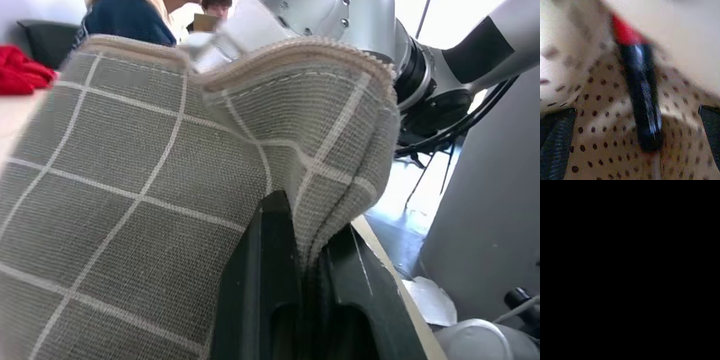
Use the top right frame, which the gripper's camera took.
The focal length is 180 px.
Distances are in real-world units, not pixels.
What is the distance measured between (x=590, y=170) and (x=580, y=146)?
0.053 feet

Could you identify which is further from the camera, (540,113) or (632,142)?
(632,142)

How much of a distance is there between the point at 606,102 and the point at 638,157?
1.87 inches

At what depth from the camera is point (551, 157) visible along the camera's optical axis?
0.068m

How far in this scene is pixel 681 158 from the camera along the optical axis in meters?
0.122

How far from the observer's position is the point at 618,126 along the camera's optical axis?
0.136 metres

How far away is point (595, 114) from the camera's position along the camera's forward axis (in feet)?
0.412

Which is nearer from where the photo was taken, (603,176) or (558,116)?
(558,116)

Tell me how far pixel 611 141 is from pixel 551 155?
0.069 m

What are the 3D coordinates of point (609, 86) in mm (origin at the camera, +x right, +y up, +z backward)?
(-14, 2, -129)

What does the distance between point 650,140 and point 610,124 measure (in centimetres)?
3.2

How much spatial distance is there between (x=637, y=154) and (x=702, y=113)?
0.061 m

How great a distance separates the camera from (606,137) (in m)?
0.132

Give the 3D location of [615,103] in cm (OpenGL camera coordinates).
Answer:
(-1.0, -1.0, -13.3)

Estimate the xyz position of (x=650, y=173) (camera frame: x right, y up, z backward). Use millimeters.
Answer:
(15, -62, -133)

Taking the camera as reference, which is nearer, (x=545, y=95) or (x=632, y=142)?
(x=545, y=95)

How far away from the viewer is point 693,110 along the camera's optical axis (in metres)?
0.122

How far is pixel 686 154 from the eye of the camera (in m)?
0.121

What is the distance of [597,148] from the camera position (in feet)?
0.401

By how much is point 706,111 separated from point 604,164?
0.075 meters

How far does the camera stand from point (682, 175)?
0.117 m
